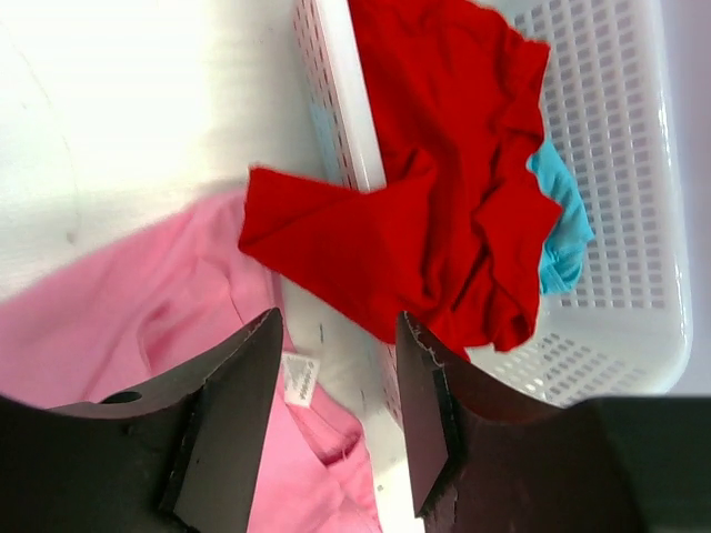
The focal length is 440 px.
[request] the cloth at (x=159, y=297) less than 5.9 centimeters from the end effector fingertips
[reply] no
